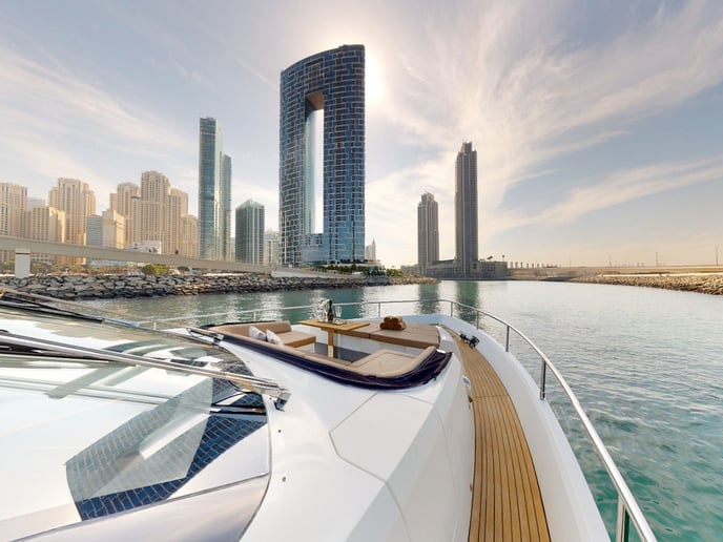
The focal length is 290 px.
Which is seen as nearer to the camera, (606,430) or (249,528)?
(249,528)

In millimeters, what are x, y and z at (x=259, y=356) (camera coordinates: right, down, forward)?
(-586, 489, 1678)

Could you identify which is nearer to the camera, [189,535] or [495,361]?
[189,535]

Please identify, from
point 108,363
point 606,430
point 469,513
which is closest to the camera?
point 108,363

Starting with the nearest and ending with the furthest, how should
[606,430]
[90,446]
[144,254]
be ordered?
[90,446] < [606,430] < [144,254]

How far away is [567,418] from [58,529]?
5.12m

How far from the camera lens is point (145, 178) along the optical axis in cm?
6988

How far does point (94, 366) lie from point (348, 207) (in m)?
65.9

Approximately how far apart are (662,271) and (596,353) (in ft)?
336

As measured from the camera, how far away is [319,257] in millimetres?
65718

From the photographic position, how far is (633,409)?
4.49m

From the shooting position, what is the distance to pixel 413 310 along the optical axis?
18699mm

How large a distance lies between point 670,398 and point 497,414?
4.33 m

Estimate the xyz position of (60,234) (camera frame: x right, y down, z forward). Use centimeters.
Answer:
(-4182, -504, 4067)

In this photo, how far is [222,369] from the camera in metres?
1.35

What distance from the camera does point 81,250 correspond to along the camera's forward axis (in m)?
25.3

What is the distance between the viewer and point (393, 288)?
42360mm

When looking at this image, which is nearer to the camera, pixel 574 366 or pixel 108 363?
pixel 108 363

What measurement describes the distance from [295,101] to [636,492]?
87.7 m

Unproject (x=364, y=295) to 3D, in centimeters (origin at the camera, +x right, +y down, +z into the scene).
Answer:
(27, 246, 2927)

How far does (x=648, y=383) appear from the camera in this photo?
5613mm

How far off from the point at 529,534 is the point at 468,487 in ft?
1.37

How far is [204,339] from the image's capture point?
6.05 ft
